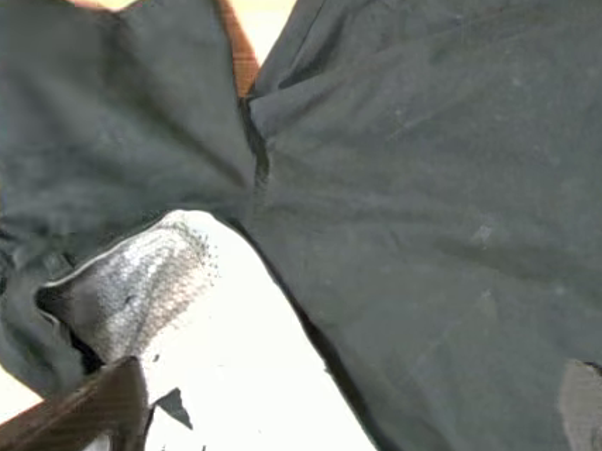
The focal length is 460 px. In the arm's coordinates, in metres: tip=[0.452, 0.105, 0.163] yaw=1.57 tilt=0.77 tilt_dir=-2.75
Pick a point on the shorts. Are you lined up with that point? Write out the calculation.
Shorts: at (511, 174)
Going straight down, the gripper lands at: (472, 356)
Error right in the picture ≈ 0.027 m
Error up in the picture ≈ 0.104 m
Picture right, in the arm's axes = (cos(yaw), sin(yaw)) = (cos(1.57), sin(1.57)) = (0.001, 1.000)
Picture up, in the arm's axes = (-sin(yaw), cos(yaw)) = (-1.000, 0.001)
Move = error right * picture right + error up * picture up = 0.027 * (0.001, 1.000) + 0.104 * (-1.000, 0.001) = (-0.104, 0.027) m
New position = tip + move = (0.452, 0.105) + (-0.104, 0.027) = (0.348, 0.132) m
Distance to move = sqrt((-0.104)^2 + 0.027^2) = 0.107 m
Lined up (within 0.02 m)? 0.107 >= 0.02, so no
